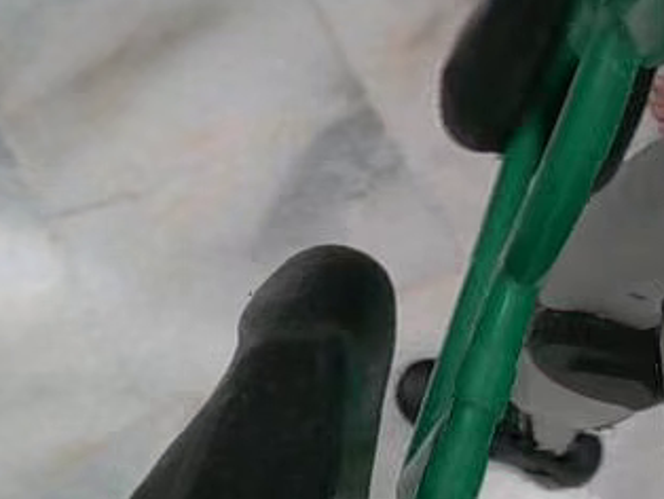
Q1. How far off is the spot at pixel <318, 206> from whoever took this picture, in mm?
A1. Approximately 804 mm.

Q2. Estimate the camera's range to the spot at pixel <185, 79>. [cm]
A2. Maybe 83.1 cm.

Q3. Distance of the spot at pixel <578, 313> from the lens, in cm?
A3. Around 35.7 cm.

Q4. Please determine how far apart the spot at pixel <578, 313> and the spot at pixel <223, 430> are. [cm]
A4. Straight line: 31.2 cm.

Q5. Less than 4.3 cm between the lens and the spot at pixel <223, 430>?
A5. no

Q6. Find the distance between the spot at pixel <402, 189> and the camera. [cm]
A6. Maybe 82.2 cm.

